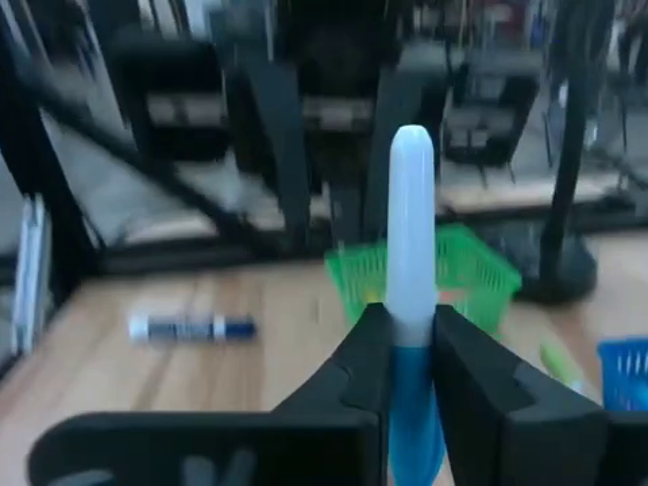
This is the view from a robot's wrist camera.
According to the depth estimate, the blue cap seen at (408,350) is 4in from the camera.
